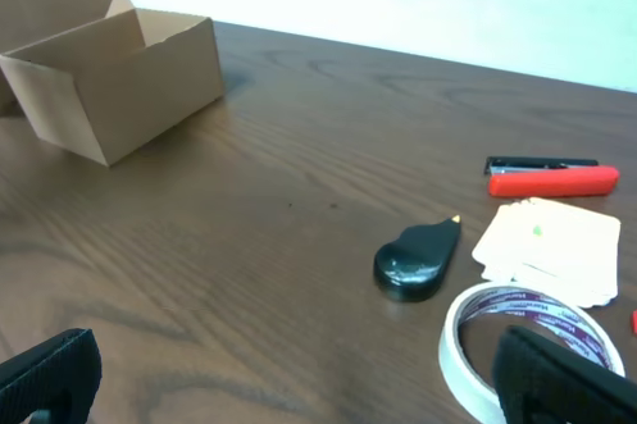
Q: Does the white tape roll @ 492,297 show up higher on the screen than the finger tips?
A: Yes.
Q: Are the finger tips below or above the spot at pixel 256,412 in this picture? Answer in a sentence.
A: The finger tips appear above the spot at pixel 256,412 in the picture.
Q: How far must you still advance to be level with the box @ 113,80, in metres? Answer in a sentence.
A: Looking down the gripper's axis, the fingertips are behind the box @ 113,80 by 0.344 m.
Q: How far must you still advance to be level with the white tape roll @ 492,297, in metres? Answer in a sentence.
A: Looking down the gripper's axis, the fingertips are behind the white tape roll @ 492,297 by 0.142 m.
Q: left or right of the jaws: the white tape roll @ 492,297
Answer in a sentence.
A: With respect to the fingers, the white tape roll @ 492,297 is located on the right.
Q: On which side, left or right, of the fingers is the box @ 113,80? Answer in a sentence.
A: The box @ 113,80 lies to the gripper's left.
